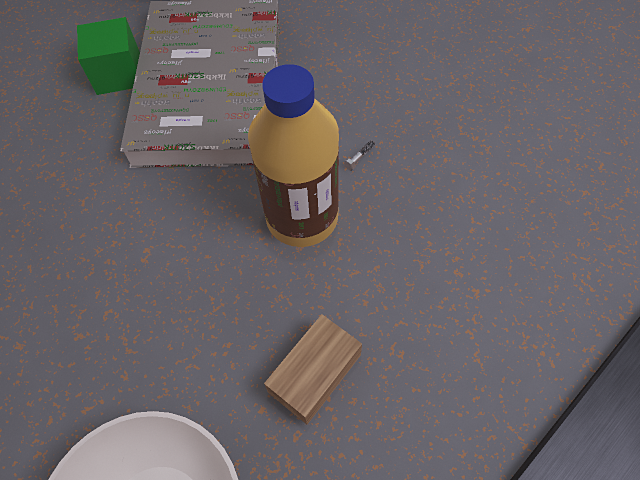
The camera's distance to the bottle at pixel (296,158) comes out to 34.8 centimetres.
The camera sees the point at (521,187) at a depth of 46.4 centimetres.
The depth of the bolt at pixel (358,155) is 47.5 centimetres.
Looking at the book at pixel (200,82) and the block at pixel (313,368), the camera sits closer to the block.
From the camera's viewpoint, the farther of the point at (502,223) and the point at (628,22) is the point at (628,22).
